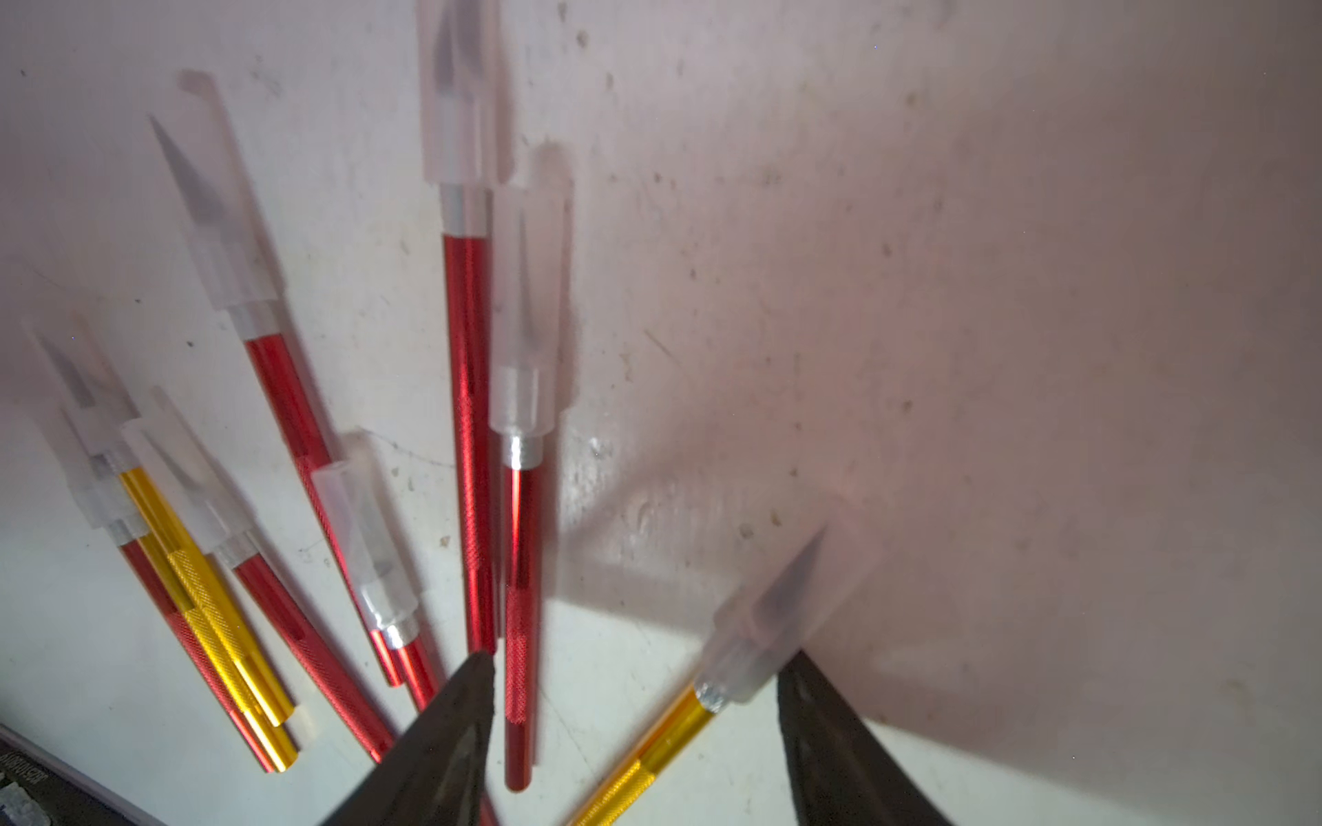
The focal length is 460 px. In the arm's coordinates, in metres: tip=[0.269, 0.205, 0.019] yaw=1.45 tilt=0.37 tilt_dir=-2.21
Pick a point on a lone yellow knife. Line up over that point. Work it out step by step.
Lone yellow knife: at (664, 737)
Going straight down, the gripper lands at: (658, 632)
Error right in the image ~ 0.003 m
Error up in the image ~ -0.025 m
Image right, in the arm's axes = (cos(yaw), sin(yaw)) = (cos(1.45), sin(1.45)) = (0.121, 0.993)
Image up, in the arm's axes = (-sin(yaw), cos(yaw)) = (-0.993, 0.121)
Move = error right * image right + error up * image up = 0.003 * (0.121, 0.993) + (-0.025) * (-0.993, 0.121) = (0.025, 0.000) m
Goal = tip + move = (0.269, 0.205) + (0.025, 0.000) = (0.294, 0.205) m
Distance to move = sqrt(0.025**2 + 0.000**2) = 0.025 m
Lined up already (within 0.02 m)? 0.025 >= 0.02, so no
